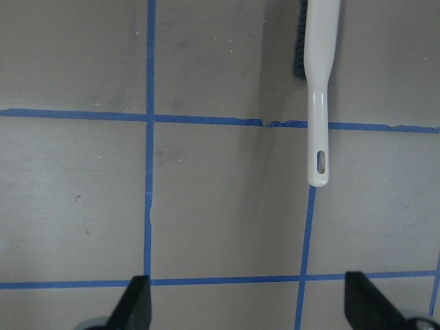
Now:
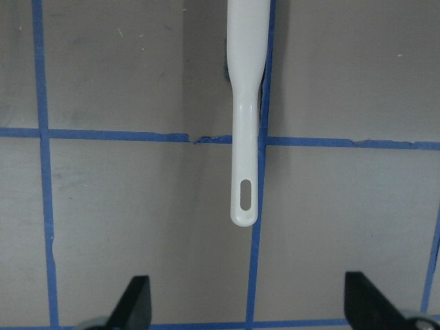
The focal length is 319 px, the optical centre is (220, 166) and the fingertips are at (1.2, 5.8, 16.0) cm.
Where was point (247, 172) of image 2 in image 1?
[322, 145]
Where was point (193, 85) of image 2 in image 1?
[268, 80]
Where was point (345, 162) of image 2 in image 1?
[382, 143]
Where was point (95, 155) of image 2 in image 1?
[189, 136]
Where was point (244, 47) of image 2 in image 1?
[319, 50]
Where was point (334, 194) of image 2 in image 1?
[373, 169]
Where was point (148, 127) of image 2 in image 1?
[231, 114]
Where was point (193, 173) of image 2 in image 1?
[264, 151]
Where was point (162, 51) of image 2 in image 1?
[245, 53]
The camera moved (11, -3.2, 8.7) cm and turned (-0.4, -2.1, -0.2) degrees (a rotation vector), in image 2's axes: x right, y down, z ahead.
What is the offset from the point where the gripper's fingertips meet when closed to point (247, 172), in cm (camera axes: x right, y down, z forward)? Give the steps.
Match in image 1: (322, 145)
Lens distortion: small
With the camera's turn undone = (322, 145) rotated by (0.4, 2.1, 0.2) degrees = (335, 143)
Parallax in x = 335 - 247 = 88 px
Pixels from centre = 335 - 220 = 115 px
Depth = (focal length · move right - pixels from centre · move ahead) / parallax = (319 · 11 - 115 · 8.7) / 88 = (3509 - 1000.5) / 88 = 2508.5 / 88 = 28.5 cm
Right of the camera = (x - centre x) · depth / focal length = (247 - 220) · 28.5 / 319 = 2.4 cm
Down from the camera = (y - centre y) · depth / focal length = (172 - 166) · 28.5 / 319 = 0.5 cm
From the fingertips = (right, down, depth) - fingertips = (2.4, 0.5, 28.5) - (1.2, 5.8, 16.0) = (1.2, -5.3, 12.5) cm
Would the fingertips close on that exact spot? no
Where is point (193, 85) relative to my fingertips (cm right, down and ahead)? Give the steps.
Match in image 1: (268, 80)
Lens distortion: small
With the camera's turn undone = (268, 80) rotated by (0.4, 2.1, 0.2) degrees = (280, 77)
Parallax in x = 280 - 193 = 87 px
Pixels from centre = 280 - 220 = 60 px
Depth = (focal length · move right - pixels from centre · move ahead) / parallax = (319 · 11 - 60 · 8.7) / 87 = (3509 - 522) / 87 = 2987 / 87 = 34.3 cm
Right of the camera = (x - centre x) · depth / focal length = (193 - 220) · 34.3 / 319 = -2.9 cm
Down from the camera = (y - centre y) · depth / focal length = (85 - 166) · 34.3 / 319 = -8.7 cm
From the fingertips = (right, down, depth) - fingertips = (-2.9, -8.7, 34.3) - (1.2, 5.8, 16.0) = (-4.1, -14.5, 18.3) cm
Would the fingertips close on that exact spot? no
